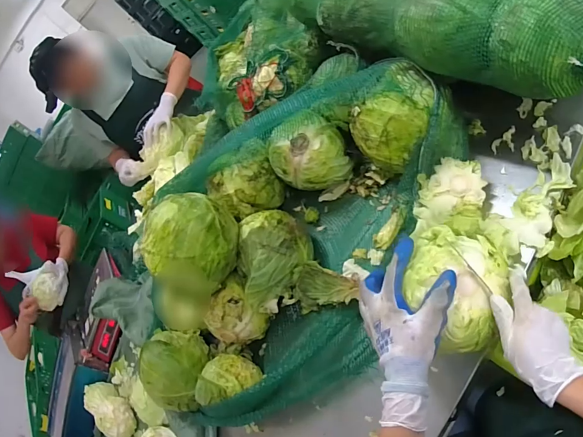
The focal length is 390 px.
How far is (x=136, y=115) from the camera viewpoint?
1284 mm

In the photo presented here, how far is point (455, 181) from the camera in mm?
528

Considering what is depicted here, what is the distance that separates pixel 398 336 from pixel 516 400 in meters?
0.273

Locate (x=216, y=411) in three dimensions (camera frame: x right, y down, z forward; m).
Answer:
(-0.157, 0.325, 0.611)

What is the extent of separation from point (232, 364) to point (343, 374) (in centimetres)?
19.9

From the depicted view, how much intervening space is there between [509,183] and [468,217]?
0.384ft

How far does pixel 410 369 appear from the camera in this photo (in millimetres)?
351

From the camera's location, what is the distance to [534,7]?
0.318 meters

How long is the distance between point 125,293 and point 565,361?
1.111m

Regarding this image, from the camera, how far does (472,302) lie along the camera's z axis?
37.2 centimetres

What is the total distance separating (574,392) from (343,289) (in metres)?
0.375

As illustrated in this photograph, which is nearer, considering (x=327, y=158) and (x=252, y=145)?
(x=327, y=158)

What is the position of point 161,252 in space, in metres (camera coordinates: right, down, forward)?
(-0.207, 0.049, 0.574)

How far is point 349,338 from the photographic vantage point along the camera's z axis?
56.9cm

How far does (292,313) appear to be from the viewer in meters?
0.681

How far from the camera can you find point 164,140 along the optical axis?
1.166 meters

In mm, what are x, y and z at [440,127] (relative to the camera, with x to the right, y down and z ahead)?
(213, -137, 523)

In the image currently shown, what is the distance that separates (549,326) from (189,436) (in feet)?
2.381

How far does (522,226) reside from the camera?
0.463 meters
